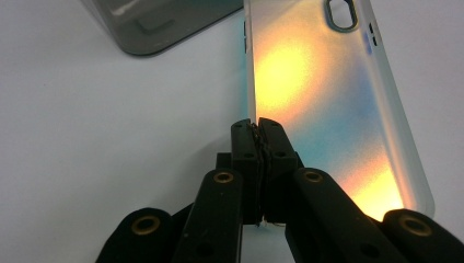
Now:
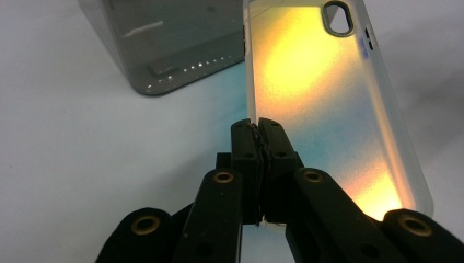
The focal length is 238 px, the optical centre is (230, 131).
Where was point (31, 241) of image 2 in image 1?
[20, 236]
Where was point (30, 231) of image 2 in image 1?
[18, 225]
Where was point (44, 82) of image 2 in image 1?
[16, 53]
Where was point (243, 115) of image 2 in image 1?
hidden
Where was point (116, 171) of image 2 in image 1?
[111, 148]
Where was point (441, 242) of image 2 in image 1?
on the gripper
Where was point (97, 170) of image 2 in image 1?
[89, 148]
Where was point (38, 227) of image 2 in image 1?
[27, 219]
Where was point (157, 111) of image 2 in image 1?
[151, 73]
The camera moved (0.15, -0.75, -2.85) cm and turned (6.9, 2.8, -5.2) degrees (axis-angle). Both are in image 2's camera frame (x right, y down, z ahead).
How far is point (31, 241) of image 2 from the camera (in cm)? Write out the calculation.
Match in image 1: (20, 236)
Lens distortion: small
With the camera's turn undone = (20, 236) rotated by (-6.9, -2.8, 5.2) degrees = (-27, 256)
Disparity in x = -27 - 31 = -58 px
Pixels from centre = -27 - 230 = -257 px
Depth = (focal length · move right - pixels from centre · move ahead) / disparity = (238 · 0.15 - (-257) · (-2.85)) / (-58) = (35.7 - 732.45) / (-58) = -696.75 / (-58) = 12.0 cm
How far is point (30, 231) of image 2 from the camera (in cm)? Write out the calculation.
Match in image 1: (18, 225)
Lens distortion: small
With the camera's turn undone = (18, 225) rotated by (-6.9, -2.8, 5.2) degrees = (-26, 243)
Disparity in x = -26 - 30 = -56 px
Pixels from centre = -26 - 230 = -256 px
Depth = (focal length · move right - pixels from centre · move ahead) / disparity = (238 · 0.15 - (-256) · (-2.85)) / (-56) = (35.7 - 729.6) / (-56) = -693.9 / (-56) = 12.4 cm
